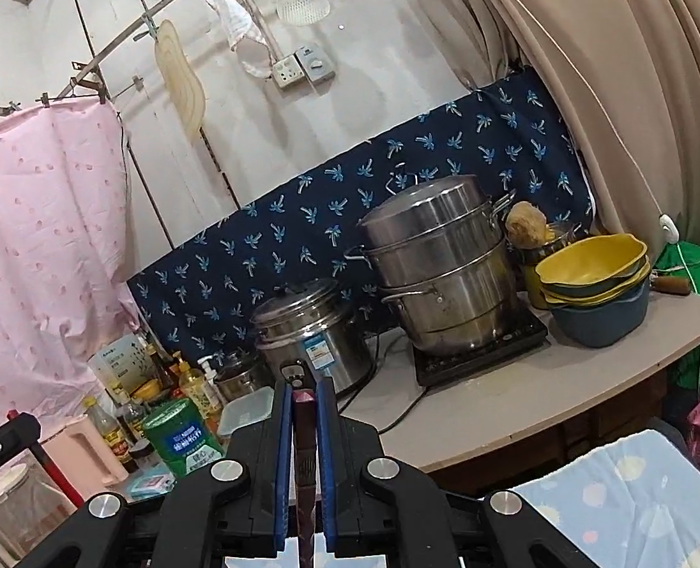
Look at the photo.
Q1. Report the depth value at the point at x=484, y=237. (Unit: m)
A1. 0.709 metres

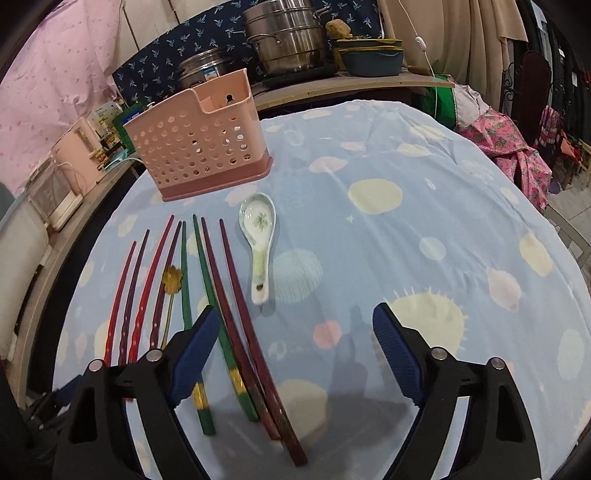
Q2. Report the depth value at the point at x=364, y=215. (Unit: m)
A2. 0.197 metres

